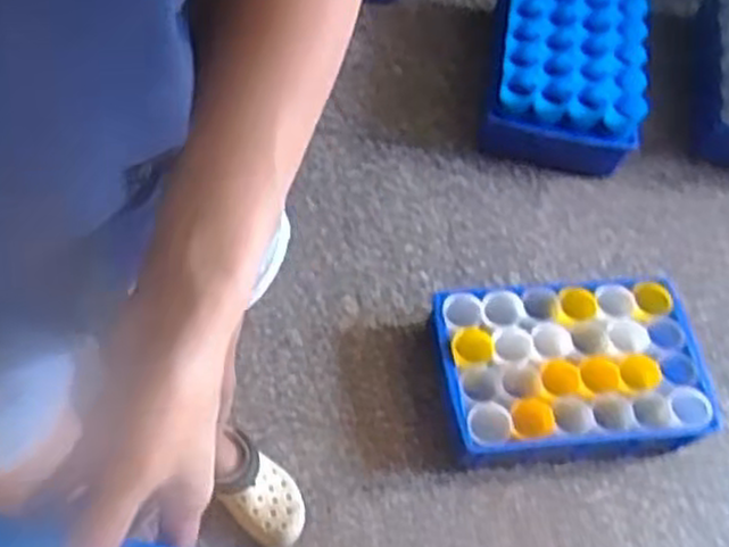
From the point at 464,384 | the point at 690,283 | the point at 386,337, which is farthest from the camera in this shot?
the point at 690,283

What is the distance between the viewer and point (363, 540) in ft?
3.997

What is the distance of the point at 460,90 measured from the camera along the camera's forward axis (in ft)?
5.538

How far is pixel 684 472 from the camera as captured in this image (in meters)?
1.329

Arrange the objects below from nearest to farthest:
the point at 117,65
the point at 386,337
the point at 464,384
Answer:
the point at 117,65 < the point at 464,384 < the point at 386,337

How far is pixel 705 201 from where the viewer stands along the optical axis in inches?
62.39

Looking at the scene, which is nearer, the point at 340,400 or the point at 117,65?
the point at 117,65

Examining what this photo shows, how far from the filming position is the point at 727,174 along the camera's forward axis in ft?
5.225

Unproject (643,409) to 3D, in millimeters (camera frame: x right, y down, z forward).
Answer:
(401, 201, 1276)

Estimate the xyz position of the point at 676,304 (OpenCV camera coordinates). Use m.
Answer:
(0.469, 0.050, 1.350)

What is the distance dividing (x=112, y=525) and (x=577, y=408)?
1.004 metres

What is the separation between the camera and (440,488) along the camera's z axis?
1261 mm

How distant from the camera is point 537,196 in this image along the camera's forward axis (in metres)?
1.557

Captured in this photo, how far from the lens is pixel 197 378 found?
1.118 feet

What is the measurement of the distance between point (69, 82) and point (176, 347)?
11.8 centimetres

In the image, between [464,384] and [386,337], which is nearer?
[464,384]

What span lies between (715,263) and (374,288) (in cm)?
59.0

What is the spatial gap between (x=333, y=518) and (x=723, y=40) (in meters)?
1.098

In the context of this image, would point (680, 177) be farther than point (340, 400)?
Yes

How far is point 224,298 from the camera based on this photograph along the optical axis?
348 millimetres

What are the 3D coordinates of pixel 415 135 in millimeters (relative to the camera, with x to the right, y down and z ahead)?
(92, -258, 1632)

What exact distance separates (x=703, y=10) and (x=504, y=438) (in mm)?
949

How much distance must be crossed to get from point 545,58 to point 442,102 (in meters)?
0.237
